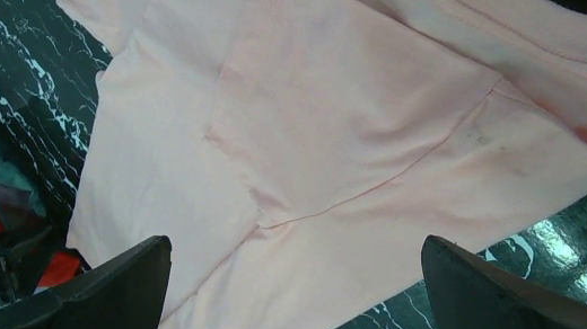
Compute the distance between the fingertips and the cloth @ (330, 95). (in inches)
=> Approx. 6.3 inches
